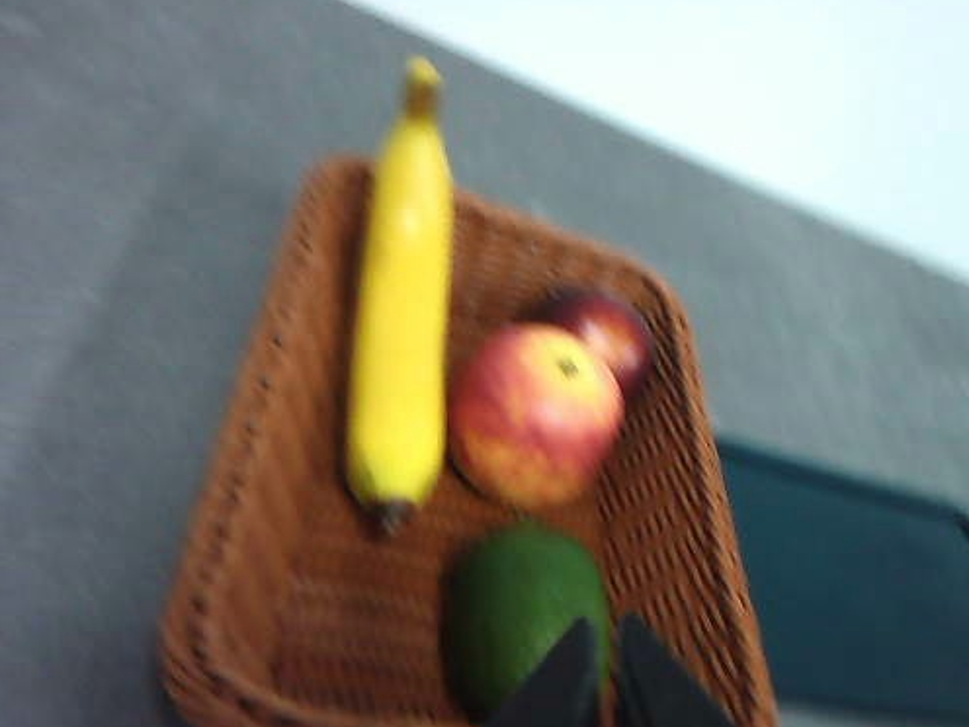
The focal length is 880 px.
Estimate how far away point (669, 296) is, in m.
0.46
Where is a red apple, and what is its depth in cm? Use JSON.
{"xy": [538, 415], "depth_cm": 34.6}
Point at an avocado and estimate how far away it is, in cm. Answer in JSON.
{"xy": [520, 610], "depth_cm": 29.5}
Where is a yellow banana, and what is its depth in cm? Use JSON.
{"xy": [403, 292], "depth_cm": 36.5}
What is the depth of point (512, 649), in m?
0.29
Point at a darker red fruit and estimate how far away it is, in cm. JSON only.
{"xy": [604, 329], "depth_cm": 39.9}
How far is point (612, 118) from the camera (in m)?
0.74
